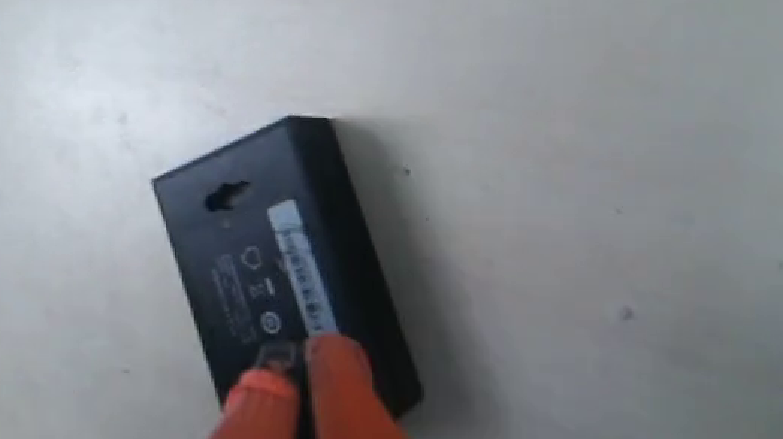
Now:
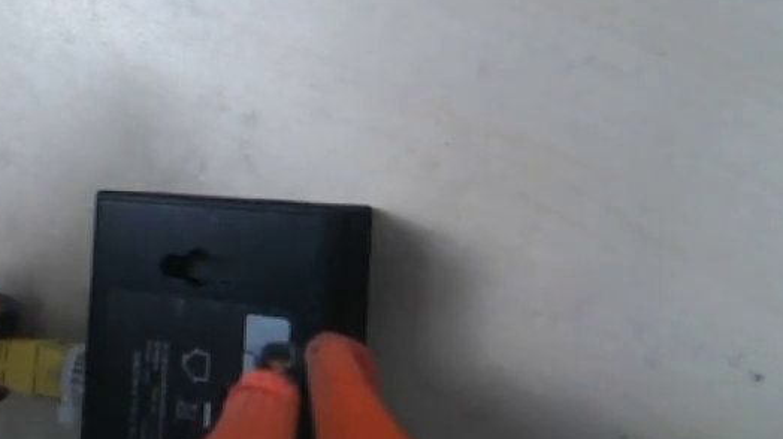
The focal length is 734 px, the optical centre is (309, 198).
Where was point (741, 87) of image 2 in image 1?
[352, 10]
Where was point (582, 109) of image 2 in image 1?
[283, 50]
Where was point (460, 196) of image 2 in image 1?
[240, 123]
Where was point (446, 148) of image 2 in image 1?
[225, 97]
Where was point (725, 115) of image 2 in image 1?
[349, 29]
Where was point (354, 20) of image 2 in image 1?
[161, 39]
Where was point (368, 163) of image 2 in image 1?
[190, 121]
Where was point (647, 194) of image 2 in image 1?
[326, 87]
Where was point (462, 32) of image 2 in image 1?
[215, 26]
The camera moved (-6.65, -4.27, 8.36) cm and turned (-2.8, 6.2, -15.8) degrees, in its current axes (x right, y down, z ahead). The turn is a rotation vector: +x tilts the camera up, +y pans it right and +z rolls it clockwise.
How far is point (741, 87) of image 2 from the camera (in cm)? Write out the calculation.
Match in image 1: (352, 10)
Lens distortion: small
Corrected for the turn = (352, 10) rotated by (2.8, -6.2, 15.8) degrees = (329, -19)
Shift in x = 329 − 741 = -412 px
Pixels from centre = 329 − 309 = 20 px
Depth = (focal length × move right − pixels from centre × move ahead) / shift = (734 × (-6.65) − 20 × 8.36) / (-412) = (-4881.1 − 167.2) / (-412) = -5048.3 / (-412) = 12.3 cm
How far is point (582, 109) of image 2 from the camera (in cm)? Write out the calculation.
Match in image 1: (283, 50)
Lens distortion: small
Corrected for the turn = (283, 50) rotated by (2.8, -6.2, 15.8) degrees = (250, -1)
Shift in x = 250 − 582 = -332 px
Pixels from centre = 250 − 309 = -59 px
Depth = (focal length × move right − pixels from centre × move ahead) / shift = (734 × (-6.65) − (-59) × 8.36) / (-332) = (-4881.1 − (-493.24)) / (-332) = -4387.86 / (-332) = 13.2 cm
